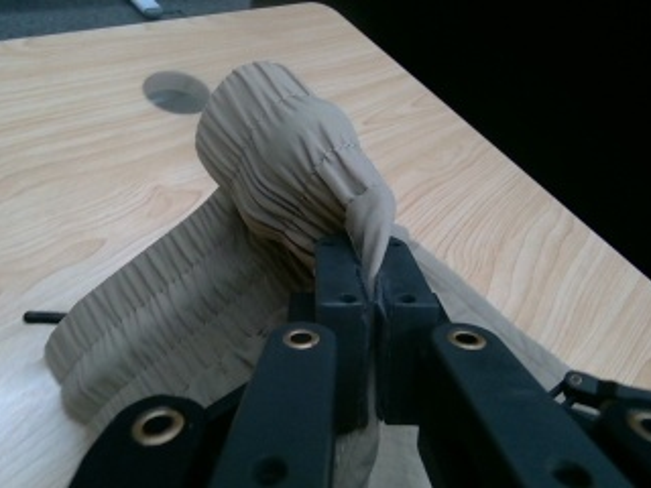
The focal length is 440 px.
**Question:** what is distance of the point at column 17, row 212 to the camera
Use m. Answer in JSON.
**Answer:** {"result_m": 0.23}

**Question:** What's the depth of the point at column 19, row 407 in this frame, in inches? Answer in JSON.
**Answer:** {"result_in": 7}

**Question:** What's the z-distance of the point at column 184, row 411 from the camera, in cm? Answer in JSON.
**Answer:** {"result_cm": 6}

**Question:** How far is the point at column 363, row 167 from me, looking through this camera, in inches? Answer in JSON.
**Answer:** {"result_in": 4}

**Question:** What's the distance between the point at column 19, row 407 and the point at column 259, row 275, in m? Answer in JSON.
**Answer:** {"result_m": 0.13}

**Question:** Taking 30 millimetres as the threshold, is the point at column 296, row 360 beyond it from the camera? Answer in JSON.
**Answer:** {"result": true}

